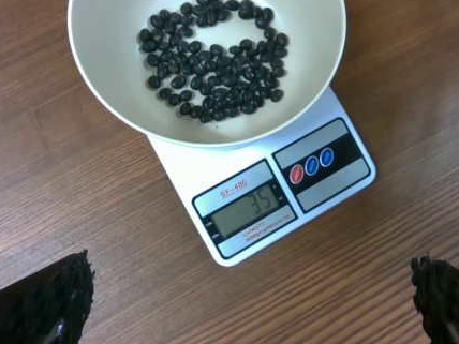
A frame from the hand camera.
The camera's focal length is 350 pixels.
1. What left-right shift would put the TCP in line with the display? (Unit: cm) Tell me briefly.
Should be 0.7 cm left.
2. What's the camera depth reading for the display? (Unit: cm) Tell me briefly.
Roughly 27.8 cm from the viewpoint.
